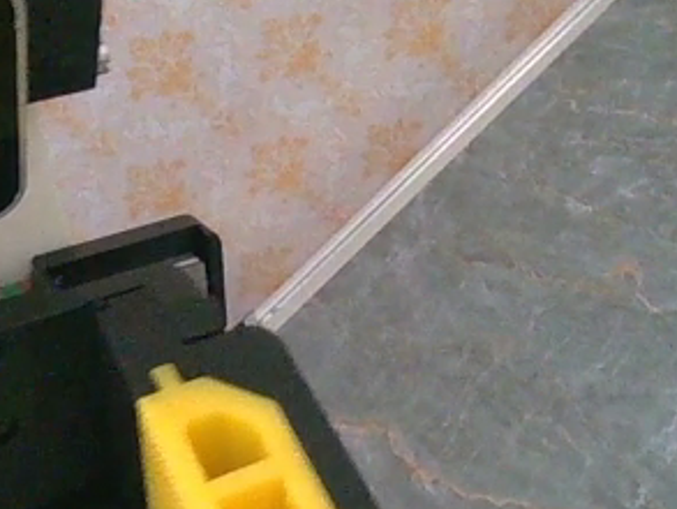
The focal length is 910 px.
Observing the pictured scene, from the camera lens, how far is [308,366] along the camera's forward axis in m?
0.607

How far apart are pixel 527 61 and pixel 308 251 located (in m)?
0.223

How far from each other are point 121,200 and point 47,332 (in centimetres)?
54.9

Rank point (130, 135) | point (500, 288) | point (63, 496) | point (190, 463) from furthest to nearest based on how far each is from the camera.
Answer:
point (130, 135) → point (500, 288) → point (63, 496) → point (190, 463)

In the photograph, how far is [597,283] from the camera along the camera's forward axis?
49.9 cm

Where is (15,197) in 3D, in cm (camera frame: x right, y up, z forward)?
(-4.5, 0.8, 12.3)

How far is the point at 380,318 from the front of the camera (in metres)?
0.589

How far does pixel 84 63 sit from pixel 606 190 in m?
0.442

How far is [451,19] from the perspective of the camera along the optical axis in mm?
691

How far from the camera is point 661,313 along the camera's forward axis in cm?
46.4

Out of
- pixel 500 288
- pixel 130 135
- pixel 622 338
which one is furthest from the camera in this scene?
pixel 130 135

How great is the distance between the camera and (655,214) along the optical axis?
50.1 centimetres

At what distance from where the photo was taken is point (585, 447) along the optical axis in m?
0.448

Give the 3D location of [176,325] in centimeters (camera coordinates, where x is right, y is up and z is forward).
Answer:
(-2.6, -1.1, 14.2)

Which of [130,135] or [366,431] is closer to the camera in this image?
[366,431]

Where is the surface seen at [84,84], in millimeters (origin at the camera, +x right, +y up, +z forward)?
(-37, 25, 130)

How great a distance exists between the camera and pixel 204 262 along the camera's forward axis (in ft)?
0.551

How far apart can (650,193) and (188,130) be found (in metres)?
0.317

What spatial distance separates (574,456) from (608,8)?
306mm

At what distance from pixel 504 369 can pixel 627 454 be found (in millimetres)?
88

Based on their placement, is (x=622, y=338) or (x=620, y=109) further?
(x=620, y=109)

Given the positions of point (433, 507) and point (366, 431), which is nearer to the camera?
point (433, 507)

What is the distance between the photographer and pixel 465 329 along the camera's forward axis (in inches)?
21.19
